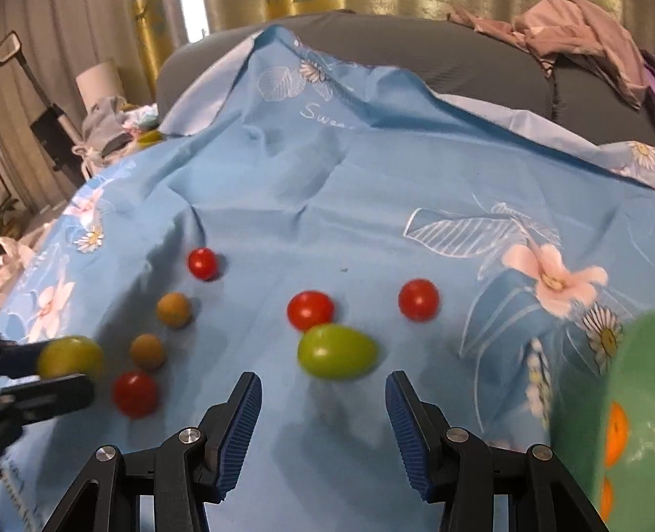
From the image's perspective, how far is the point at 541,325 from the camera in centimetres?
14.0

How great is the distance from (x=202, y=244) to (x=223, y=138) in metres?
0.24

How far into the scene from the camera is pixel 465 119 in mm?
388

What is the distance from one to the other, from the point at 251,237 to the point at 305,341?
12.3 centimetres

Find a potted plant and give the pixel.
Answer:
(2, 215)

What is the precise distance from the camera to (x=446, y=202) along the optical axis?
271mm

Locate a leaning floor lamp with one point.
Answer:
(30, 79)

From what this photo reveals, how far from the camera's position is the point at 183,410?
0.16 metres

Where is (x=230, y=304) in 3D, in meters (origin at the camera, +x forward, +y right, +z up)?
(0.215, -0.073, -0.028)

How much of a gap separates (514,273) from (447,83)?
361 millimetres

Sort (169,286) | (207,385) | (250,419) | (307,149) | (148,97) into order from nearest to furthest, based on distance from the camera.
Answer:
1. (250,419)
2. (207,385)
3. (169,286)
4. (307,149)
5. (148,97)

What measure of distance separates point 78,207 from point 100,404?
0.36 m

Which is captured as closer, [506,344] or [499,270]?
[506,344]

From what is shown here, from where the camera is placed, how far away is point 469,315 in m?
0.18

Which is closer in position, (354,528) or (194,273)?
(354,528)

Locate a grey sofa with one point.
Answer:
(474, 59)

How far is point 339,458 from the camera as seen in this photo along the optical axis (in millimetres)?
135

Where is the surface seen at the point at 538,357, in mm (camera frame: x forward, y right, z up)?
(129, 116, -47)

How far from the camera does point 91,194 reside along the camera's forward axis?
0.38 m

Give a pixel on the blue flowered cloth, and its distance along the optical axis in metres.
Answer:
(338,200), 0.251 metres

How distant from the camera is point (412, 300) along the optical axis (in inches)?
7.27
